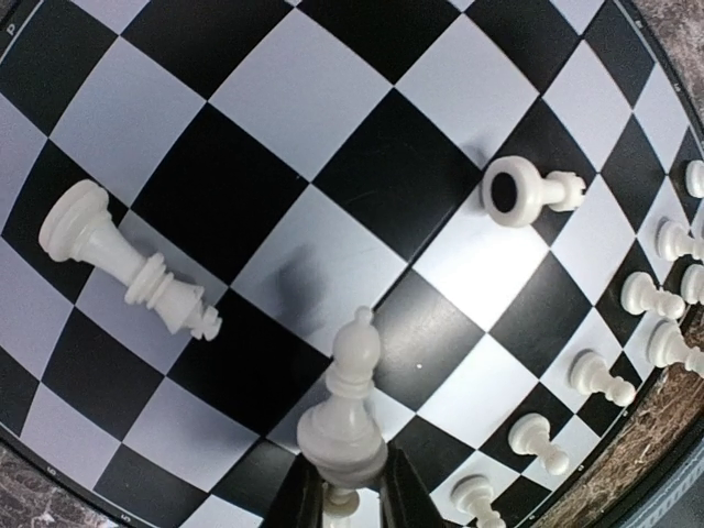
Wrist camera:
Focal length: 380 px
The spot at pixel column 285, row 92 appears at a camera distance of 0.081 m.
Looking at the spot at pixel column 655, row 306 and the spot at pixel column 96, row 179, the camera sits closer to the spot at pixel column 96, row 179.
The spot at pixel column 616, row 317 sits 0.113 m from the camera.
In this image, the depth of the spot at pixel column 554, row 209 is roughly 0.093 m.
The estimated depth of the spot at pixel column 380, row 114 from the camera is 0.086 m.
Looking through the camera, the spot at pixel column 221, row 422 is about 0.096 m away.
